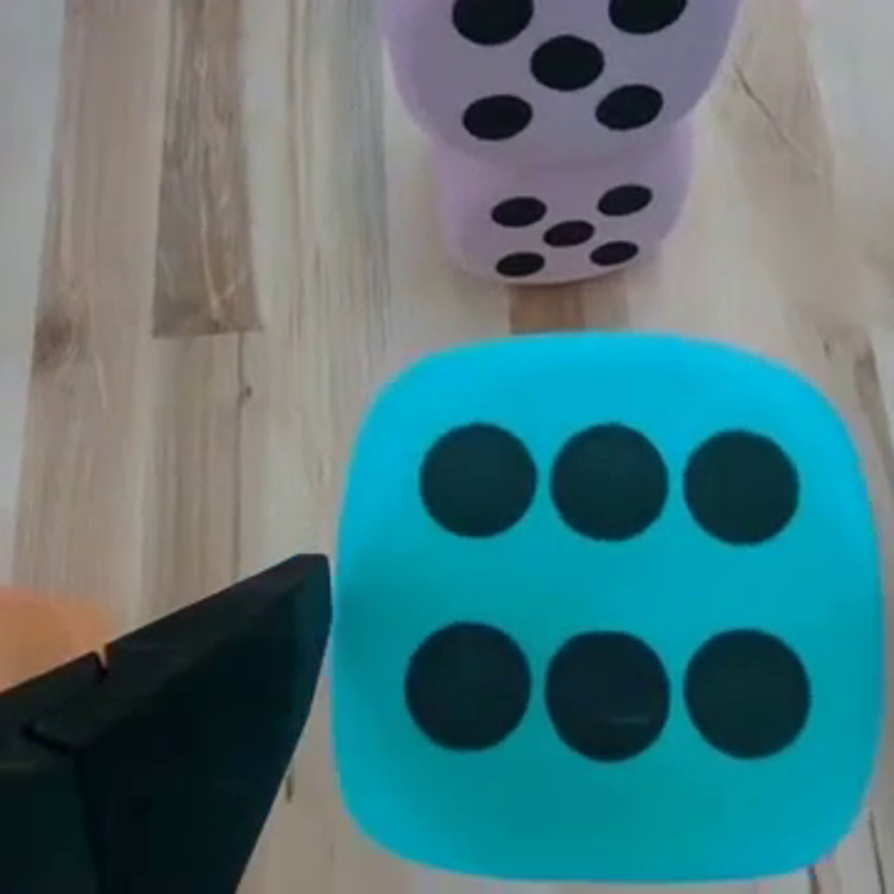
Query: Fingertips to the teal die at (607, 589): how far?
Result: 5 mm
